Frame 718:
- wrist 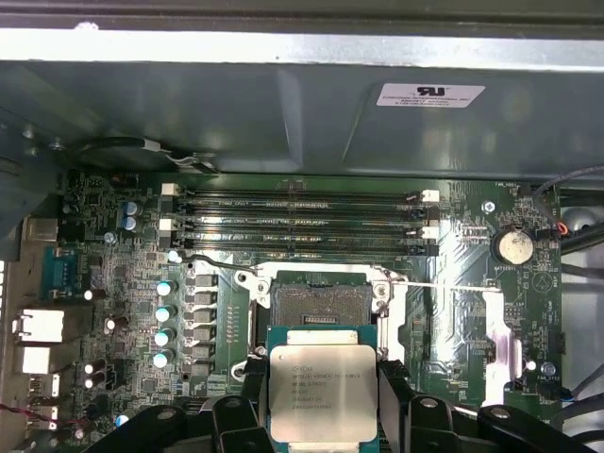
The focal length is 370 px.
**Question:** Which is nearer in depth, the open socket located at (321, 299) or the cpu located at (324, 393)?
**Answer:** The cpu.

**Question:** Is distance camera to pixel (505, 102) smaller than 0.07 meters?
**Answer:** No.

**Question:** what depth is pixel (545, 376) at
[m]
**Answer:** 0.219 meters.

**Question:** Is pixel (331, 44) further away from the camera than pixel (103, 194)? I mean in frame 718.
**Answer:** No.

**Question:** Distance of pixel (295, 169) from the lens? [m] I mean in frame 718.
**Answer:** 0.221 meters.

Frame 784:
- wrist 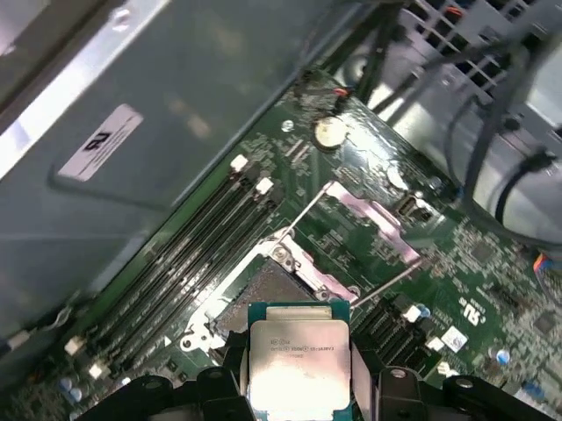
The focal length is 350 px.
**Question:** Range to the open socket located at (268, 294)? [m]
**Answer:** 0.219 meters.

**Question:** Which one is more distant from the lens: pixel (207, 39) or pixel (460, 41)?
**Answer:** Pixel (460, 41).

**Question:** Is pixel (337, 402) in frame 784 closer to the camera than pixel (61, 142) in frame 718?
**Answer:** Yes.

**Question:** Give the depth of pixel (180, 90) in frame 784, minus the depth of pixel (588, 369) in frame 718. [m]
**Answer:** -0.100 meters.

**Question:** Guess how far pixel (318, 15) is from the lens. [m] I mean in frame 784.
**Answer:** 0.186 meters.

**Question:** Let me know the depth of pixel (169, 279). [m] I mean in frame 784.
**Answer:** 0.223 meters.

